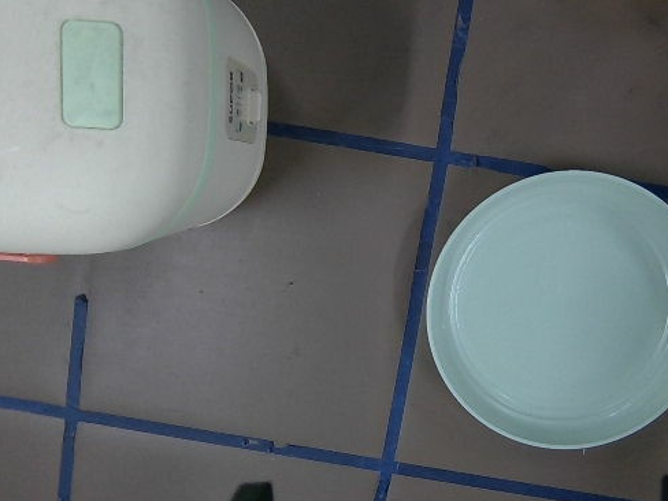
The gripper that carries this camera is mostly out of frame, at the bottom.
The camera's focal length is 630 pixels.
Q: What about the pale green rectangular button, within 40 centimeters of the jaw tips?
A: yep
